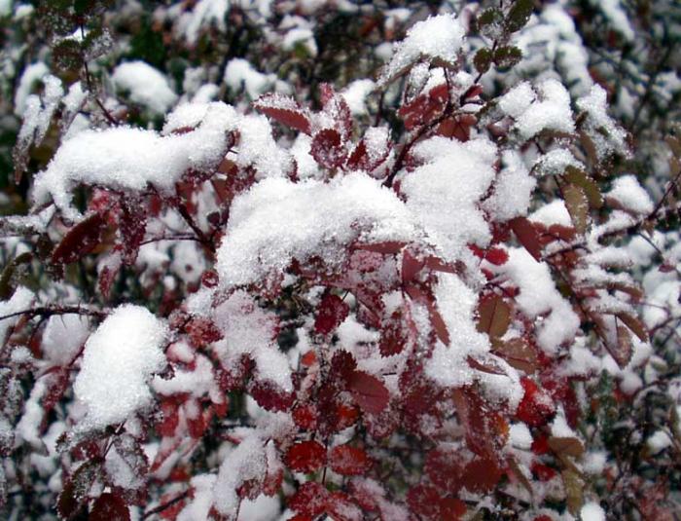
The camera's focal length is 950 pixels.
In reality, the brown leaf at pixel <80, 240> is 0.5 inches wide.
The physical length of the red leaf at pixel <283, 111> comes to roughly 1.0 inches.
Physically, the brown leaf at pixel <80, 240> is about 1.2 inches in length.
Measured in 3D, the distance from the brown leaf at pixel <80, 240> to the red leaf at pixel <283, 111> is 4.1 inches.
